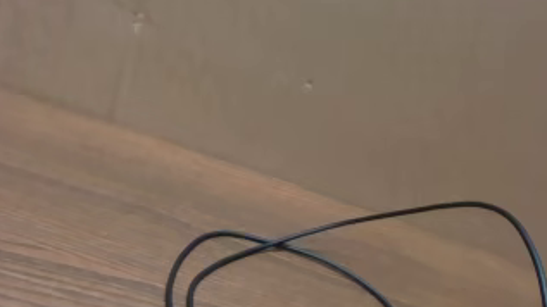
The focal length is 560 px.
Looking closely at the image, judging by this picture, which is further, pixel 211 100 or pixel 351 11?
pixel 211 100

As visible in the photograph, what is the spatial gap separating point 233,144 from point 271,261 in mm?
190

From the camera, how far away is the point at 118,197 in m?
0.496

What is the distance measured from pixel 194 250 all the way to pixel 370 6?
1.007ft

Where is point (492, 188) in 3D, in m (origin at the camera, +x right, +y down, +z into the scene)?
(0.248, 0.041, 0.633)

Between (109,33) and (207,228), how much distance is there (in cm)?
25.4

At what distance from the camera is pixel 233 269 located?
45.4 cm

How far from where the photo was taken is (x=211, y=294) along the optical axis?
41.5 centimetres

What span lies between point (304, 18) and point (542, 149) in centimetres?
29.6

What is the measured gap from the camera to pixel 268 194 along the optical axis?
60.2 centimetres

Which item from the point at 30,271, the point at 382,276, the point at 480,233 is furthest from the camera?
the point at 480,233

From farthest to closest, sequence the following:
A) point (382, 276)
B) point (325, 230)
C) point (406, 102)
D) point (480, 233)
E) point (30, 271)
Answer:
point (480, 233)
point (406, 102)
point (325, 230)
point (382, 276)
point (30, 271)

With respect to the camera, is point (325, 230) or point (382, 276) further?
point (325, 230)

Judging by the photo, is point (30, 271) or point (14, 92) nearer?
point (30, 271)

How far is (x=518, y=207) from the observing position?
0.638 metres

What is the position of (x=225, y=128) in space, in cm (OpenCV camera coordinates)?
(-5.4, -2.7, 63.2)

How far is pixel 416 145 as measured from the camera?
0.622m

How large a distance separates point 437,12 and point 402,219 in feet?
0.764

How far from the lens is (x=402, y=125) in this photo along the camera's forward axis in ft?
2.021

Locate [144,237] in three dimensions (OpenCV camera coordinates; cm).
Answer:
(-10.5, 6.9, 45.3)

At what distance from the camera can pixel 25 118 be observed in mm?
576

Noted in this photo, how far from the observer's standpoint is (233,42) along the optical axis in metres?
0.601

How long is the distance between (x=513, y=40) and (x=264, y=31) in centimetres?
25.5
